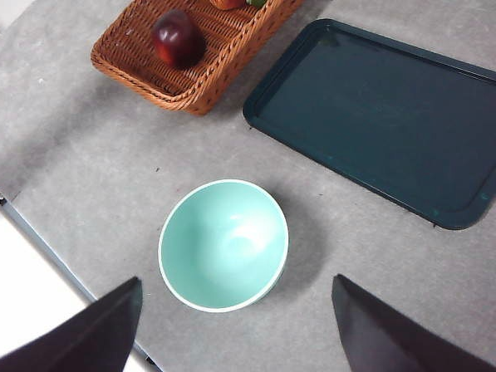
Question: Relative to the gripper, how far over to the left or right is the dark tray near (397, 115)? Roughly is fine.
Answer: Right 16 cm.

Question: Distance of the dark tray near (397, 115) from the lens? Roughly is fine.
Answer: 38 cm.

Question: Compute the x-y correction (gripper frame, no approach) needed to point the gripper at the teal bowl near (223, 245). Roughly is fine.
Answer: Left 1 cm, down 11 cm.

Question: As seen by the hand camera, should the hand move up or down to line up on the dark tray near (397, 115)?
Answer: Up.

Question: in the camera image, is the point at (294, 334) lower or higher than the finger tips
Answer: Lower.

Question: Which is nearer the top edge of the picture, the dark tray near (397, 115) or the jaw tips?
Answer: The dark tray near (397, 115).

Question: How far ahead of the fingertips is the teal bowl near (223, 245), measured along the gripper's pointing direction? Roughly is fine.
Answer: 23 cm.

